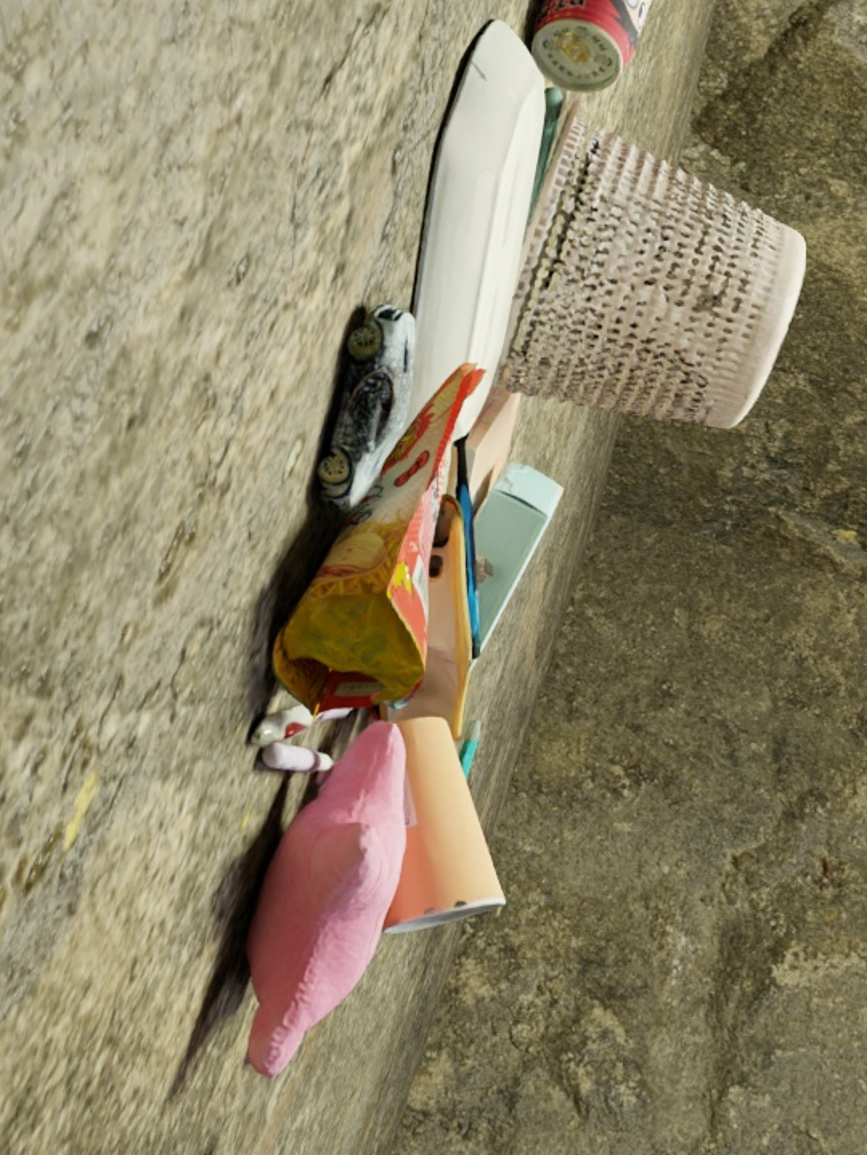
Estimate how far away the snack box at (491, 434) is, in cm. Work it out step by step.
Edges: (503, 387), (476, 497)
Physical size across the view ≈ 8.8 cm
Size in pixels = sqrt((503 - 476)^2 + (497 - 387)^2) = 113 px
Focal length ≈ 1470 px
Depth = focal length * physical size / size in pixels = 1470 * 8.8 / 113 = 114.5 cm
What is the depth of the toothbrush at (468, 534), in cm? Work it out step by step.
Edges: (458, 439), (480, 654)
Physical size across the view ≈ 14.9 cm
Size in pixels = sqrt((480 - 458)^2 + (654 - 439)^2) = 216 px
Depth = focal length * physical size / size in pixels = 1470 * 14.9 / 216 = 101.4 cm
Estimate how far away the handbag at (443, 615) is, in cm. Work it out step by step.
Edges: (455, 497), (405, 721)
Physical size across the view ≈ 15.2 cm
Size in pixels = sqrt((455 - 405)^2 + (721 - 497)^2) = 230 px
Depth = focal length * physical size / size in pixels = 1470 * 15.2 / 230 = 97.1 cm
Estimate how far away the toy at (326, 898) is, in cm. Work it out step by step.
Edges: (387, 722), (263, 1075)
Physical size across the view ≈ 21.7 cm
Size in pixels = sqrt((387 - 263)^2 + (1075 - 722)^2) = 374 px
Depth = focal length * physical size / size in pixels = 1470 * 21.7 / 374 = 85.3 cm
